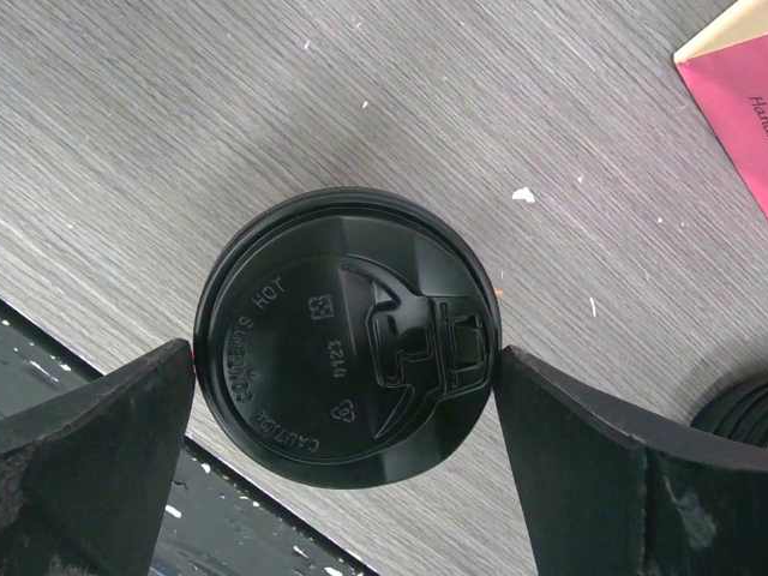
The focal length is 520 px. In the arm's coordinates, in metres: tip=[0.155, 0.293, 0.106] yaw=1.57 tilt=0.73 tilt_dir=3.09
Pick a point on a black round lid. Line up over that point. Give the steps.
Black round lid: at (346, 336)
Spot straight below the gripper: (342, 357)
Gap right in the image: about 0.001 m
Gap up in the image: about 0.009 m
Image right, in the arm's axes = (cos(yaw), sin(yaw)) = (cos(1.57), sin(1.57)) = (0.001, 1.000)
Image up, in the arm's axes = (-sin(yaw), cos(yaw)) = (-1.000, 0.001)
Move = gap right * image right + gap up * image up = 0.001 * (0.001, 1.000) + 0.009 * (-1.000, 0.001) = (-0.009, 0.001) m
Goal = tip + move = (0.155, 0.293) + (-0.009, 0.001) = (0.146, 0.294) m
Distance to move = sqrt((-0.009)^2 + 0.001^2) = 0.009 m
Lined up to begin with (within 0.02 m)? 0.009 < 0.02, so yes
